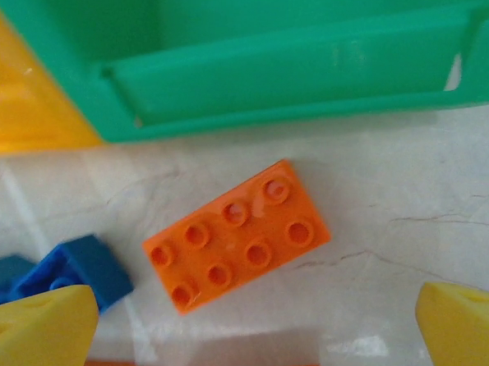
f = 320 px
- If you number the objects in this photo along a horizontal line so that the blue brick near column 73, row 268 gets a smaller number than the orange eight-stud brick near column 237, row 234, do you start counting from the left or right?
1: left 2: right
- 1
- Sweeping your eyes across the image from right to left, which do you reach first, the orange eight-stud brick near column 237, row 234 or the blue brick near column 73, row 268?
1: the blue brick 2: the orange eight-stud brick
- 2
